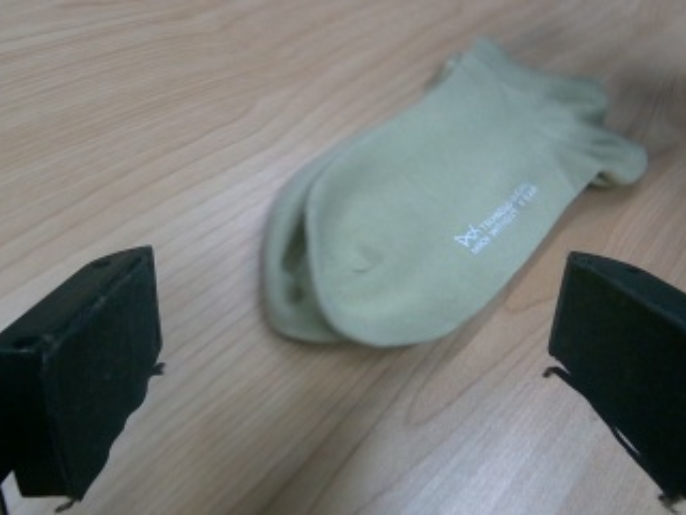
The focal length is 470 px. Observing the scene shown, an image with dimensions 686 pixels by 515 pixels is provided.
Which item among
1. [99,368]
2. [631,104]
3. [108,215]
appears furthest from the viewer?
[631,104]

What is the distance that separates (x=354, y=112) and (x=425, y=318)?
101mm

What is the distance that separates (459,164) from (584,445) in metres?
0.11

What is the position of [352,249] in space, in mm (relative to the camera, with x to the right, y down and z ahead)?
(3, -3, 160)

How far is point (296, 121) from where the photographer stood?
19.6 centimetres

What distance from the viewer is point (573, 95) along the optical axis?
0.23m

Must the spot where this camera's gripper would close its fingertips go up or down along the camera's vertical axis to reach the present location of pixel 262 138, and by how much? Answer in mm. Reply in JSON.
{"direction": "up", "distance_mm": 55}

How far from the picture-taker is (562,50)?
0.909 feet

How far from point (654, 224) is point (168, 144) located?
210 mm

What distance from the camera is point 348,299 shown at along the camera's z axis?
0.494 feet

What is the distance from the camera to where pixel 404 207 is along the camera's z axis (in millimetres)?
175

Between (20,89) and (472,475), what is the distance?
209 mm

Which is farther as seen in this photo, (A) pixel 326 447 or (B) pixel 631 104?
(B) pixel 631 104

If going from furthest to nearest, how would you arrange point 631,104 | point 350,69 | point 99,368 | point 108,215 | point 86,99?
point 631,104
point 350,69
point 86,99
point 108,215
point 99,368

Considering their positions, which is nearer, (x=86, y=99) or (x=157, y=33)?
(x=86, y=99)

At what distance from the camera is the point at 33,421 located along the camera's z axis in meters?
0.06

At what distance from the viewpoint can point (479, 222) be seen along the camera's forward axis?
18.4cm

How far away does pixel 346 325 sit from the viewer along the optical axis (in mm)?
143

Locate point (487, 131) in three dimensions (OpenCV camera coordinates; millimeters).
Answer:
(62, -54, 205)

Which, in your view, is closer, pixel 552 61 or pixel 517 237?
pixel 517 237

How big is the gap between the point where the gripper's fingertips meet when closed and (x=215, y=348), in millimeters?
52

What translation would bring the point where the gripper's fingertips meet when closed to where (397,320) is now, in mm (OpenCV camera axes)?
(15, 14, 39)

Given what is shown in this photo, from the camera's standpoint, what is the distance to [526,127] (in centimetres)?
21.1

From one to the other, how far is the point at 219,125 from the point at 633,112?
0.719 feet

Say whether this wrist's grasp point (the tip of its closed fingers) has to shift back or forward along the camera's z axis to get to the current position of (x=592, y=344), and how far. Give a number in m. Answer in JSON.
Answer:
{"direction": "back", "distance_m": 0.029}

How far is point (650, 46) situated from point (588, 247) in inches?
7.58

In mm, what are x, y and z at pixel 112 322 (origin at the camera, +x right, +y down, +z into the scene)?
(-38, 11, 74)
